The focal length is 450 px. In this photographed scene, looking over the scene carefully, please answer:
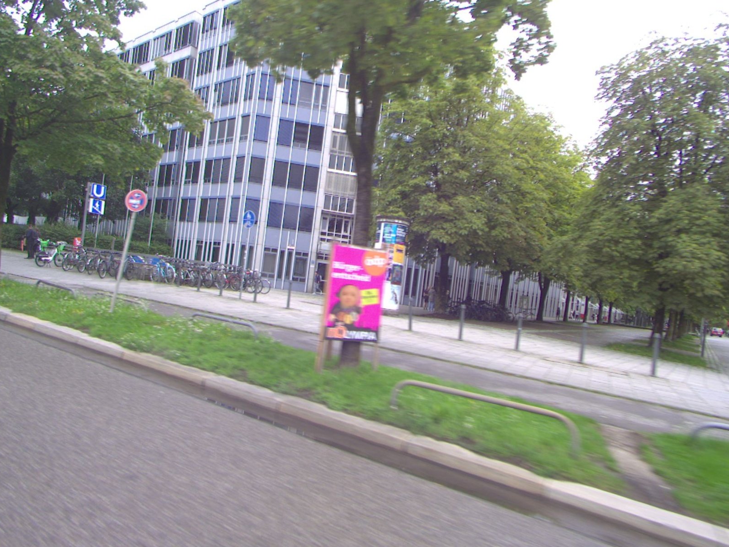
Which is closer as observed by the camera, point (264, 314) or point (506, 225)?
point (264, 314)

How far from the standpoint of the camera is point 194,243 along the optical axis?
38.1 m

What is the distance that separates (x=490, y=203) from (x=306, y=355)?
16.4 metres

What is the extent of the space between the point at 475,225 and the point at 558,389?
13.5 meters

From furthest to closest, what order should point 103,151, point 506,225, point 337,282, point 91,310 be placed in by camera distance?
point 506,225
point 103,151
point 91,310
point 337,282

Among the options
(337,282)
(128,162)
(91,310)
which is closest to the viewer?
(337,282)

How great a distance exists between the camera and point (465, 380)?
7.24m

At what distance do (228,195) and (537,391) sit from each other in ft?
107

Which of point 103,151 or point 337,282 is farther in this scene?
point 103,151

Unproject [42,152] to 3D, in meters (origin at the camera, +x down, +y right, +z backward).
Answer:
(-2.88, -7.93, -11.08)

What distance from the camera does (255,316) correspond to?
474 inches

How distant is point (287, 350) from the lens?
7605 mm

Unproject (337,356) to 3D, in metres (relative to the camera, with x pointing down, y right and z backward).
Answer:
(1.29, -0.44, -7.21)

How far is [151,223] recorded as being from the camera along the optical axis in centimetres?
3900

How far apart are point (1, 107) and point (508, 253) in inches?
852

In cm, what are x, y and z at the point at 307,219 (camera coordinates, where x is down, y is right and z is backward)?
(-471, -510, -4050)

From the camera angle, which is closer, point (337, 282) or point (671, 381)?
point (337, 282)

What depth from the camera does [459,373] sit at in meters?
7.73

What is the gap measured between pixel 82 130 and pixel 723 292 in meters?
21.8

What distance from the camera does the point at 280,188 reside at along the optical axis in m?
34.9

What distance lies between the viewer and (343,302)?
587cm

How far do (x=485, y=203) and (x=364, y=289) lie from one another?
47.5 feet

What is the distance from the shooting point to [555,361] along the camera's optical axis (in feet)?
33.4
